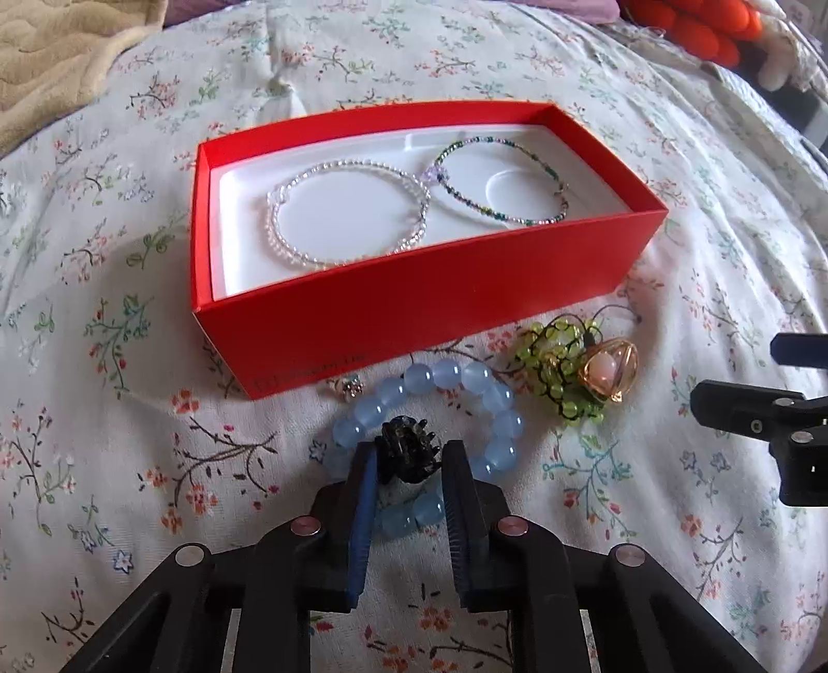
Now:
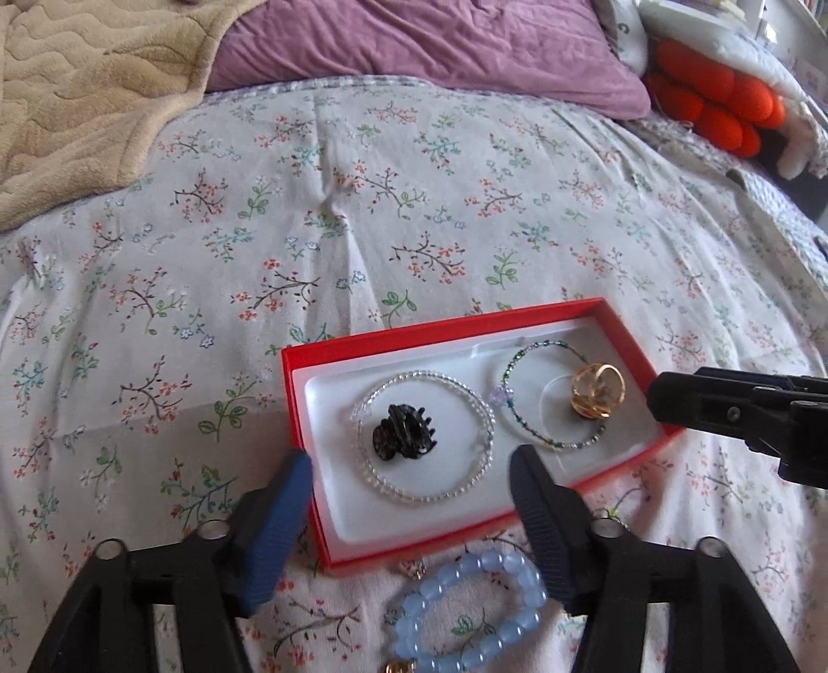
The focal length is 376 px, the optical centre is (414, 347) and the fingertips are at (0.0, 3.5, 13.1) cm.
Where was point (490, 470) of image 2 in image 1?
[424, 239]
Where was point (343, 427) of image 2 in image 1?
[258, 212]
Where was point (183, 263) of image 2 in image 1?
[133, 144]
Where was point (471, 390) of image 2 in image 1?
[403, 172]
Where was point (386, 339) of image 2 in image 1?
[310, 130]
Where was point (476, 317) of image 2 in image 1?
[407, 105]
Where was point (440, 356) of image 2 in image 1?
[371, 150]
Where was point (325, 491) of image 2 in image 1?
[223, 263]
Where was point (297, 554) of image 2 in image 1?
[210, 372]
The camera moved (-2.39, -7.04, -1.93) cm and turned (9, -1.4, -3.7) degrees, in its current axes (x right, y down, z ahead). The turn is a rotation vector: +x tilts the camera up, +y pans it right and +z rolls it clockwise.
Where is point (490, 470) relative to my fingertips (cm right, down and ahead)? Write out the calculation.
In image 1: (424, 239)
Lens distortion: small
Corrected for the turn = (424, 239) rotated by (-9, 1.4, 3.7) degrees = (438, 302)
Parallax in y = 302 - 470 = -168 px
Pixels from centre = 302 - 347 = -45 px
Depth = (focal length × move down - pixels from centre × move ahead) / parallax = (376 × (-7.04) - (-45) × (-1.93)) / (-168) = (-2647.04 - 86.85) / (-168) = -2733.89 / (-168) = 16.3 cm
Right of the camera ≈ 3.5 cm
Down from the camera ≈ 5.6 cm
Offset = (right, down, depth) - fingertips = (3.5, 5.6, 16.3) - (0.0, 3.5, 13.1) = (3.5, 2.1, 3.2) cm
Between the fingers? no
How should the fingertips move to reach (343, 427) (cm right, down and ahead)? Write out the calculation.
In image 1: (258, 212)
Lens distortion: too large to triangulate
Depth by eye ≈ 15.6 cm
Right of the camera = (x - centre x) × depth / focal length = (343 - 414) × 15.6 / 376 = -2.9 cm
Down from the camera = (y - centre y) × depth / focal length = (427 - 347) × 15.6 / 376 = 3.3 cm
Offset = (right, down, depth) - fingertips = (-2.9, 3.3, 15.6) - (0.0, 3.5, 13.1) = (-2.9, -0.2, 2.5) cm
Between the fingers? no
